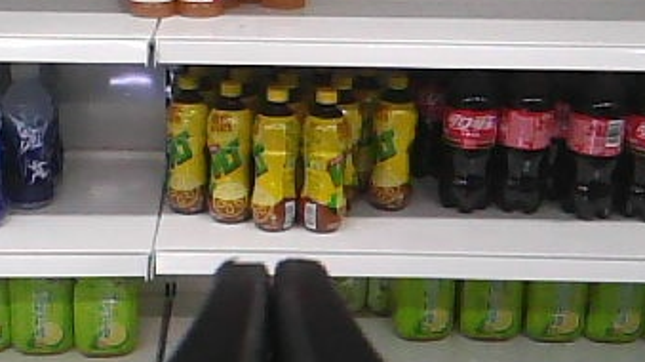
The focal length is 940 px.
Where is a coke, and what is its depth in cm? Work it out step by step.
Location: (470, 103)
Edges: (443, 139), (496, 144)
Span in pixels = sqrt((496 - 443)^2 + (144 - 139)^2) = 53 px
True span: about 7.7 cm
Distance from the camera = focal length * true span / span in pixels = 940 * 7.7 / 53 = 136.6 cm
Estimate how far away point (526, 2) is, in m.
1.416
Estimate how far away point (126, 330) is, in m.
1.461
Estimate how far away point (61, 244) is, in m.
1.283
